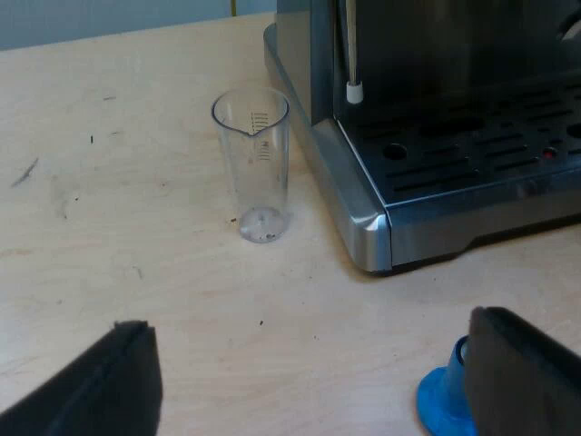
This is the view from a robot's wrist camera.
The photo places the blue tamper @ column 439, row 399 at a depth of 32.1 centimeters.
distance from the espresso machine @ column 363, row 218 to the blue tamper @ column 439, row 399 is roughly 12.7 centimeters
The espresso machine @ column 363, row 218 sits 38.0 centimeters from the camera.
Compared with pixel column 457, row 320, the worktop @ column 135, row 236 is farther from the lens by 6.1 centimeters.
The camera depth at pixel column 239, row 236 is 44.3 centimeters.
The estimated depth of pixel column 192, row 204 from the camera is 47.0 centimeters.
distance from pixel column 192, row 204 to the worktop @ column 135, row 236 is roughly 5.4 centimeters
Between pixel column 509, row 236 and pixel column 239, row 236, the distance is 21.4 centimeters.
